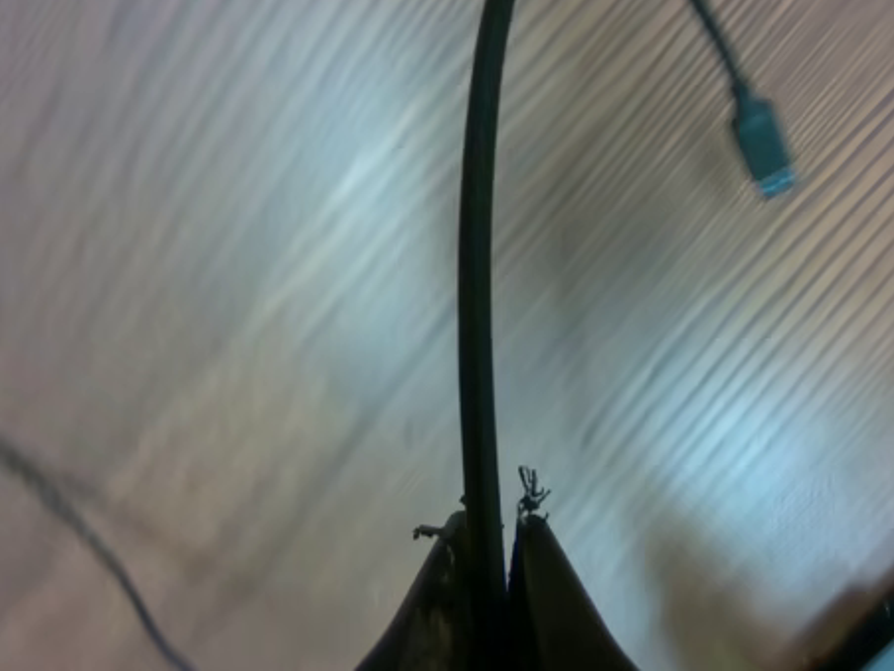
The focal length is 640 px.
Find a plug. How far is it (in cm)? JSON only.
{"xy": [758, 127], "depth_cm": 29.6}
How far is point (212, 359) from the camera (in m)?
0.30
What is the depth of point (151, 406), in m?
0.30
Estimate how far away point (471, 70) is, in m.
0.28
